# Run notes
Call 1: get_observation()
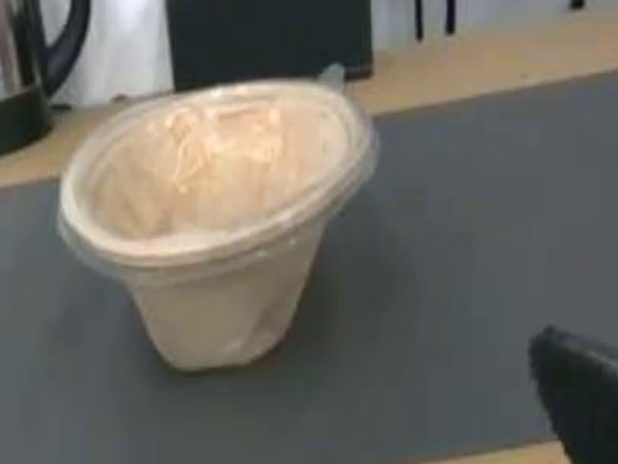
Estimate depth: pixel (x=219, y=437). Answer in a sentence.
I'd say 0.305 m.
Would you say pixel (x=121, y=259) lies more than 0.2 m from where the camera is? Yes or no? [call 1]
Yes
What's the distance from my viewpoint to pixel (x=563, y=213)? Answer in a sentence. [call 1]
I'd say 0.478 m.
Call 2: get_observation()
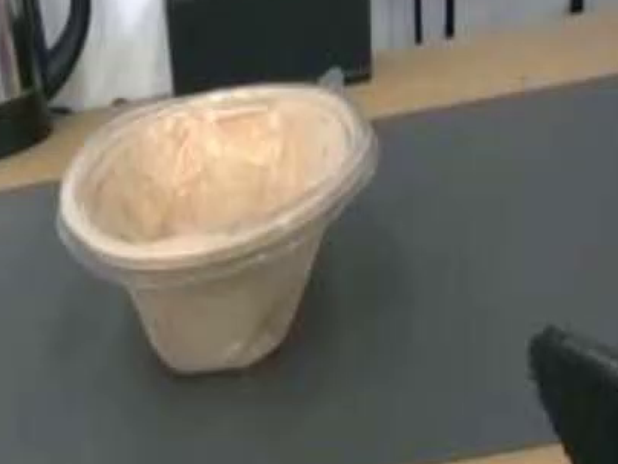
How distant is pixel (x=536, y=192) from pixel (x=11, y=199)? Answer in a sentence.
The distance is about 0.404 m.
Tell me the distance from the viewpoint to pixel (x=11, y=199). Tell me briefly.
Close to 0.608 m.
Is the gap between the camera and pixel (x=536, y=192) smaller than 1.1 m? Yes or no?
Yes
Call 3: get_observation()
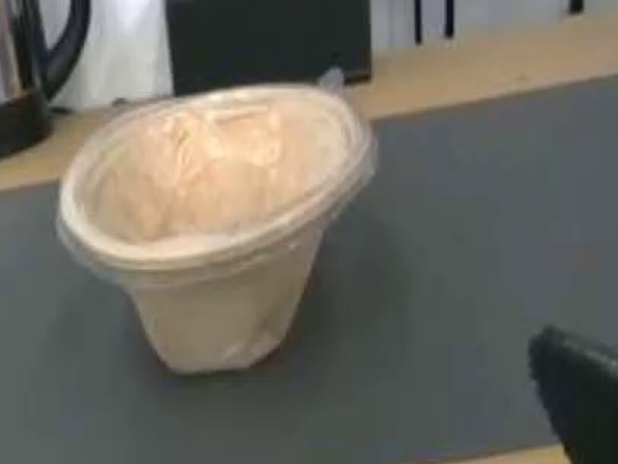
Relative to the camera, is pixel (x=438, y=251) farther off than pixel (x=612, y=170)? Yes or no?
No
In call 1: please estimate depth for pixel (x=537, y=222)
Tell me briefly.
Roughly 0.467 m from the viewpoint.
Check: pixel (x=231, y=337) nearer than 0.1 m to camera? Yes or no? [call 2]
No
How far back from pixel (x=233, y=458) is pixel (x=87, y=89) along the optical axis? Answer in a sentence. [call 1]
My estimate is 0.585 m.
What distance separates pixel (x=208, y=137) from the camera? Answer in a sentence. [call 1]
The depth is 0.452 m.
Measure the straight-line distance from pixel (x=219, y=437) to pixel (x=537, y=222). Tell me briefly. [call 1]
Roughly 0.242 m in a straight line.
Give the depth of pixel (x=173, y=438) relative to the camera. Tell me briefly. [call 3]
Approximately 0.308 m.
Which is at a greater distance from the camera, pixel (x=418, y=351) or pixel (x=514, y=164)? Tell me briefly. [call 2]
pixel (x=514, y=164)
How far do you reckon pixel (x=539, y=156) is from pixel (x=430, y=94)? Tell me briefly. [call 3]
0.193 m
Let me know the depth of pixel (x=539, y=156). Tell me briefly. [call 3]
Roughly 0.572 m from the viewpoint.
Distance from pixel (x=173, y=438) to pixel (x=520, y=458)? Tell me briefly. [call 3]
Straight line: 0.134 m.
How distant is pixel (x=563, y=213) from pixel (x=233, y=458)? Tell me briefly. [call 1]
Around 0.266 m.
